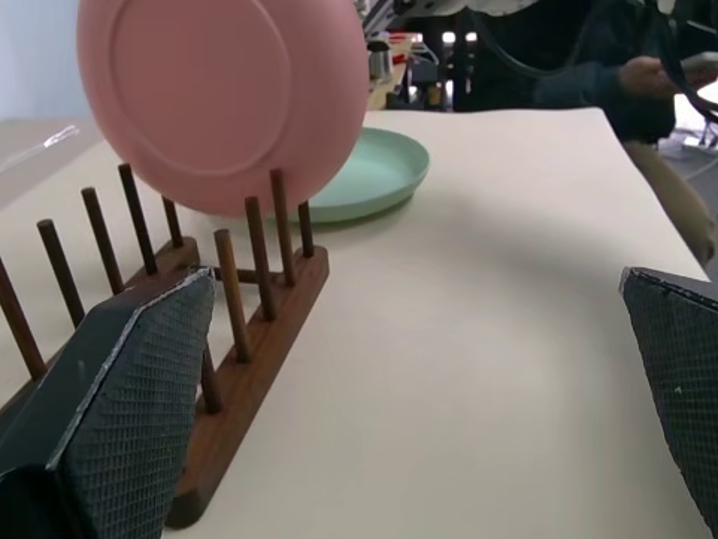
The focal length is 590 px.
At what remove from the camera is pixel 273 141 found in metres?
0.338

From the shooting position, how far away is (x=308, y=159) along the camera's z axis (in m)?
0.345

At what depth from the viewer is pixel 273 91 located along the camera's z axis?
0.322 meters

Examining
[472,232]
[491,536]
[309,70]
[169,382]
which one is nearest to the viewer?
[169,382]

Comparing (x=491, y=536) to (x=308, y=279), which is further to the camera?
(x=308, y=279)

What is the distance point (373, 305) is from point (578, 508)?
172 millimetres

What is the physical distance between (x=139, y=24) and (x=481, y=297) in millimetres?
259

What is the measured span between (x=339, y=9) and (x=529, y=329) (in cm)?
21.0

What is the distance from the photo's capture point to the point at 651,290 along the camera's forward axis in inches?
3.67

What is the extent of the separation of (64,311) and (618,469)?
34.1cm

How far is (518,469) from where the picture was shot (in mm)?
267

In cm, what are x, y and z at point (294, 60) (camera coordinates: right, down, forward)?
(-3.4, -11.2, 31.1)

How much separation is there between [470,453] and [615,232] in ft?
0.794

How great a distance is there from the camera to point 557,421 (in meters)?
0.289

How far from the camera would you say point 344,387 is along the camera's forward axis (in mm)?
318

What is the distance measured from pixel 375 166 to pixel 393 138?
0.144 feet

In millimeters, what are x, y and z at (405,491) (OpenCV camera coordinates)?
(20, 97, 261)

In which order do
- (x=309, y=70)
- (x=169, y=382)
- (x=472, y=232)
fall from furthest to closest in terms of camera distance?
(x=472, y=232), (x=309, y=70), (x=169, y=382)

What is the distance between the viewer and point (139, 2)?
0.311 meters

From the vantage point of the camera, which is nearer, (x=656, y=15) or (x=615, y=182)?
(x=656, y=15)

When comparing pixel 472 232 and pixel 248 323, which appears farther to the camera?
pixel 472 232

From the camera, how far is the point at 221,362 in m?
0.331

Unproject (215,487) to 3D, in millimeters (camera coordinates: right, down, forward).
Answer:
(-63, 95, 263)
